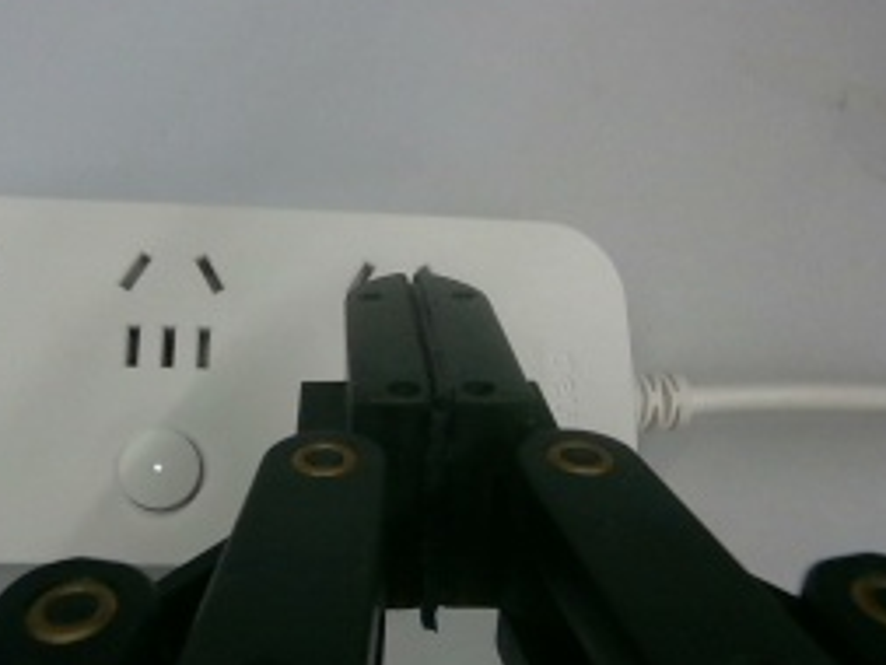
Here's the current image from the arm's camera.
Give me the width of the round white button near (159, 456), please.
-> 1.4 cm
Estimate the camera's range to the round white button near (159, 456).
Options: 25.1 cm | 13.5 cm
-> 13.5 cm
